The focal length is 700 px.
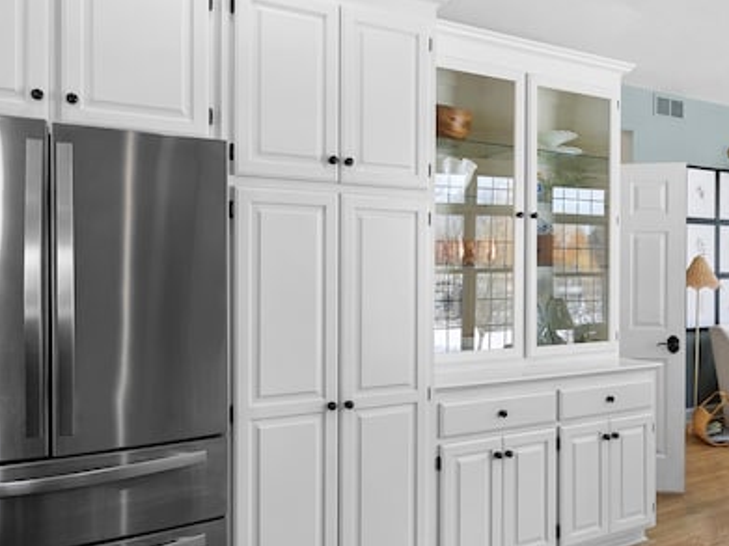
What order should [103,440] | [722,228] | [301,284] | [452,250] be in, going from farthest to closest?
[722,228] > [452,250] > [301,284] > [103,440]

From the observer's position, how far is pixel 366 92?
8.51 feet

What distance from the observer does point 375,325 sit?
2584 millimetres

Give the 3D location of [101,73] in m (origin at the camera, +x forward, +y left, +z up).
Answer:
(2.21, 0.77, 0.59)

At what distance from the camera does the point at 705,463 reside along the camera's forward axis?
4.64m

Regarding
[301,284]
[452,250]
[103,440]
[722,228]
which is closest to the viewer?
[103,440]

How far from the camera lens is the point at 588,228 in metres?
3.39

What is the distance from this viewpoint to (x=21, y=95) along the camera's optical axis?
2128 millimetres

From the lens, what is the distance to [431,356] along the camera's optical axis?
107 inches

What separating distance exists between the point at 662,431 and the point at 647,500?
0.96 metres

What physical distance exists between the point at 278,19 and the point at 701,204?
15.2ft

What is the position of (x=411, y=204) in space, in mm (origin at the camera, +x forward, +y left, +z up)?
(2670, -182, 262)

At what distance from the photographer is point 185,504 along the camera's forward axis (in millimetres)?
2172

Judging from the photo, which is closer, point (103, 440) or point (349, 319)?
point (103, 440)

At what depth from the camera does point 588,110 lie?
336cm

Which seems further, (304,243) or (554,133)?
(554,133)

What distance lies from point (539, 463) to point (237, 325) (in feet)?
4.73

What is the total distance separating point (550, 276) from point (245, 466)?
169cm

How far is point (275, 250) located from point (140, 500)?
871mm

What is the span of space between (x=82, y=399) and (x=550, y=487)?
192cm

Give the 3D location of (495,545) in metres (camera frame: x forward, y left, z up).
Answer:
(2.81, -0.54, -1.12)

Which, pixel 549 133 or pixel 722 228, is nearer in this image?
pixel 549 133

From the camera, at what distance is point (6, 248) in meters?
1.98
